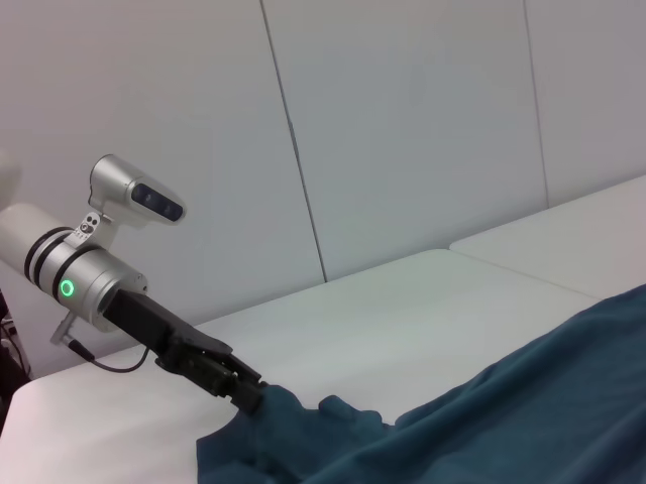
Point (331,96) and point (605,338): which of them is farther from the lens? point (331,96)
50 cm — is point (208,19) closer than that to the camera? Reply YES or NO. NO
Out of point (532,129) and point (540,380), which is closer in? point (540,380)
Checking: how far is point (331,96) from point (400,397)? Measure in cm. 45.4
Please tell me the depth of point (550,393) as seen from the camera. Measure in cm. 46.9
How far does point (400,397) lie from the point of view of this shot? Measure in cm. 52.2
